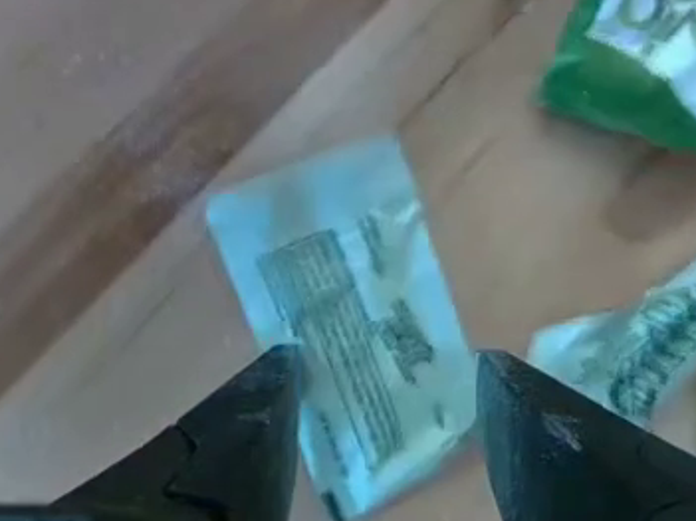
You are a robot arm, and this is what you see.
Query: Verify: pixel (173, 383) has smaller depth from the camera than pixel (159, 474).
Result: no
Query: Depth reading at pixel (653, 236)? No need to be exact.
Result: 5 in
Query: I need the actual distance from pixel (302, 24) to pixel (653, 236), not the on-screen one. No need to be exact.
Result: 3 in
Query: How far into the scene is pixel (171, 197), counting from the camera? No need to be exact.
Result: 4 in
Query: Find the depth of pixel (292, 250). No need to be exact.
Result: 4 in
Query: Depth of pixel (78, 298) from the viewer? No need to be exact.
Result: 4 in
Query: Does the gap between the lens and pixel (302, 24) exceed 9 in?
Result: no
